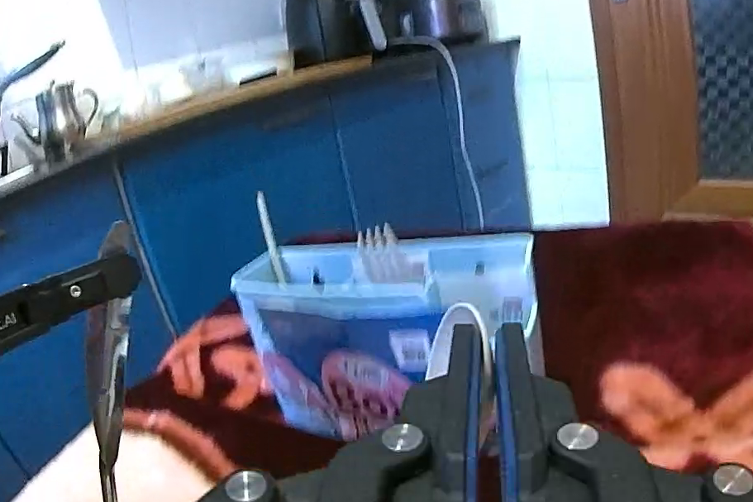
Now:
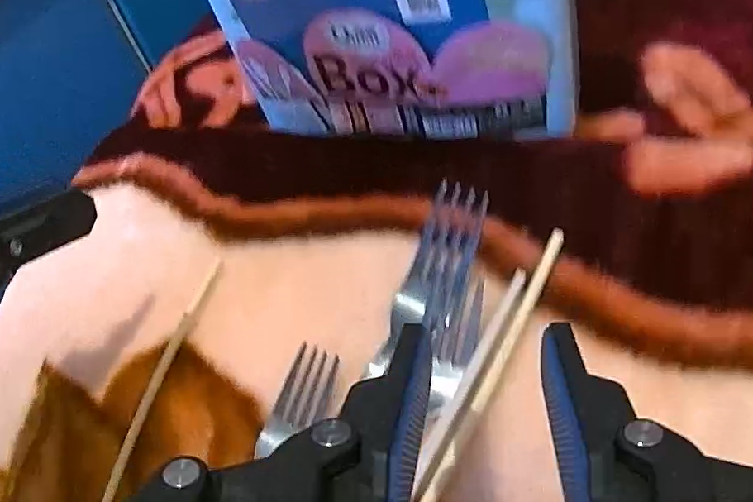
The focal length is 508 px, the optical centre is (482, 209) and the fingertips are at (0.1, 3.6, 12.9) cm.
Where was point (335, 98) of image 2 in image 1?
[345, 413]
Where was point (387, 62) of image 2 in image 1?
[387, 393]
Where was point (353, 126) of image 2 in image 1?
[357, 434]
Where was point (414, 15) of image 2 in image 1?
[407, 363]
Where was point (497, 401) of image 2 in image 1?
out of view
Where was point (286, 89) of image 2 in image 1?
[303, 397]
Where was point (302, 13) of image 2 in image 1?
[320, 347]
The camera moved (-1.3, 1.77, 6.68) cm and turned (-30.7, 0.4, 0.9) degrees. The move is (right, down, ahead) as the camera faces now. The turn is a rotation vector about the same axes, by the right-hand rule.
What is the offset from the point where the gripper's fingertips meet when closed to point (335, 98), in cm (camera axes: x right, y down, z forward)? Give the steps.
Same point in image 1: (345, 413)
Lens distortion: too large to triangulate
Depth ≈ 24.4 cm
Right of the camera ≈ -7.4 cm
Down from the camera ≈ -5.6 cm
Offset = (right, down, depth) − fingertips = (-7.4, -5.6, 24.4) − (0.1, 3.6, 12.9) = (-7.5, -9.2, 11.5) cm
Is that point where the fingertips would close? no
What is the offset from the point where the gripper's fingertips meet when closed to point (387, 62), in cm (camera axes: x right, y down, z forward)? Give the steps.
Same point in image 1: (387, 393)
Lens distortion: too large to triangulate
Depth ≈ 21.4 cm
Right of the camera ≈ -4.2 cm
Down from the camera ≈ -6.5 cm
Offset = (right, down, depth) − fingertips = (-4.2, -6.5, 21.4) − (0.1, 3.6, 12.9) = (-4.3, -10.1, 8.5) cm
Is that point where the fingertips would close? no
